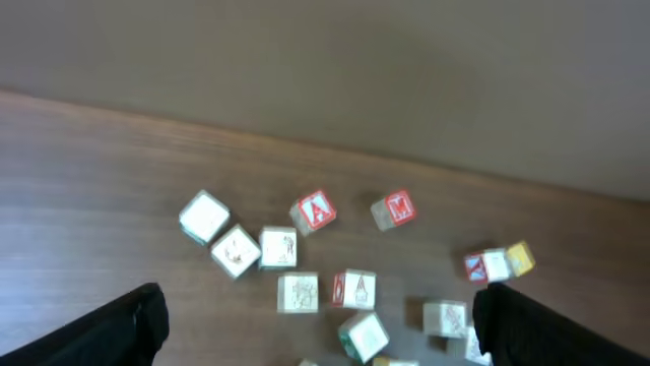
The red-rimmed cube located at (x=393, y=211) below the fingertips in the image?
no
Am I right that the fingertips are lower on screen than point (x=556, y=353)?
no
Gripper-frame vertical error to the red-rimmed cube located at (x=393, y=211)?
down: 0.102 m
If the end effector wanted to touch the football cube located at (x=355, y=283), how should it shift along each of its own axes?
right: 0.028 m, down: 0.140 m, forward: 0.158 m
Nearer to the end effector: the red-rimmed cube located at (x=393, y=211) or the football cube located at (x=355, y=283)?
football cube
